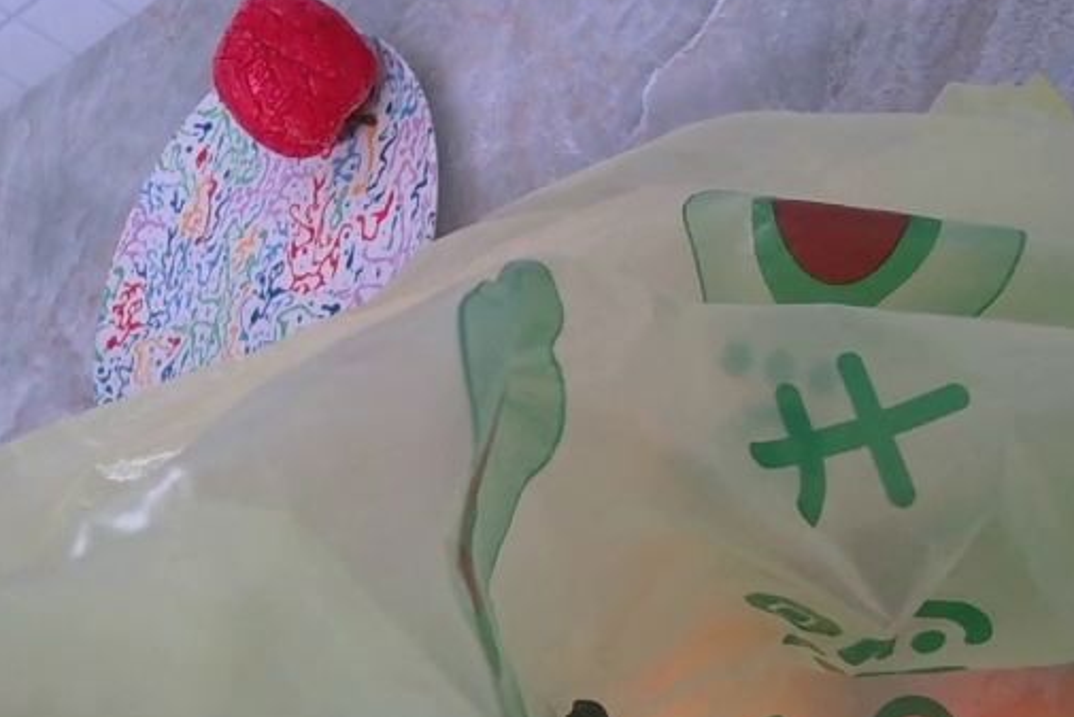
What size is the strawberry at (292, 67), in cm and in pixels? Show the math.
True span ≈ 6.1 cm
Edge pixels: (246, 130), (335, 11)
Apparent span = sqrt((335 - 246)^2 + (130 - 11)^2) = 149 px
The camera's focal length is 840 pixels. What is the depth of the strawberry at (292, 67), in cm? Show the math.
Depth = focal length * true span / apparent span = 840 * 6.1 / 149 = 34.4 cm
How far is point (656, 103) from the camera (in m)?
0.293
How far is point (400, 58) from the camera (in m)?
0.359
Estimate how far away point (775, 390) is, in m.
0.177
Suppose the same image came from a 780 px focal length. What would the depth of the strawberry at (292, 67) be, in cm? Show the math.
Depth = focal length * true span / apparent span = 780 * 6.1 / 149 = 31.9 cm
